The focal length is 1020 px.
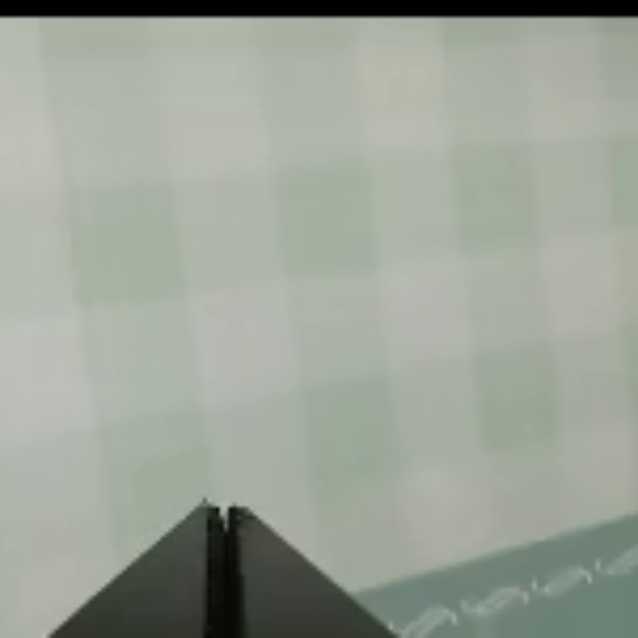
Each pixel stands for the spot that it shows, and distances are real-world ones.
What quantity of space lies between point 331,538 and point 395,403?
57 mm

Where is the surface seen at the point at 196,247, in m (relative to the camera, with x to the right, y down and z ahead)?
(-0.043, -0.025, 0.354)

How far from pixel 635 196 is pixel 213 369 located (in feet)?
0.660

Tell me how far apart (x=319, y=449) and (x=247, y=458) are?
29 millimetres

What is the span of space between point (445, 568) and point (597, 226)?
154 mm

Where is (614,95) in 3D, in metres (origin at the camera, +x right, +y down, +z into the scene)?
(0.121, -0.092, 0.435)

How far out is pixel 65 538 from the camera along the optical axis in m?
0.332

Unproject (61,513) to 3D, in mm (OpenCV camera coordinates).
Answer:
(-86, 65, 332)

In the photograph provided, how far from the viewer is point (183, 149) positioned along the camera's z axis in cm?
35.2

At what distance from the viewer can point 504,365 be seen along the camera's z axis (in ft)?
1.349

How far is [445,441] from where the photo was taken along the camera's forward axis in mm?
399

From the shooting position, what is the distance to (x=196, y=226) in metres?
0.354

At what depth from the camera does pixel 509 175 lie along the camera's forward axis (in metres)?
0.412

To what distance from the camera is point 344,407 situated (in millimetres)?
379

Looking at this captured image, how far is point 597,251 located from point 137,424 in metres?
0.208

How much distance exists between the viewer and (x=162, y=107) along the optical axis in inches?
13.71

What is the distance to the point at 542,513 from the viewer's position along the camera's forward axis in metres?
0.420

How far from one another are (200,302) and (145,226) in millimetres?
32
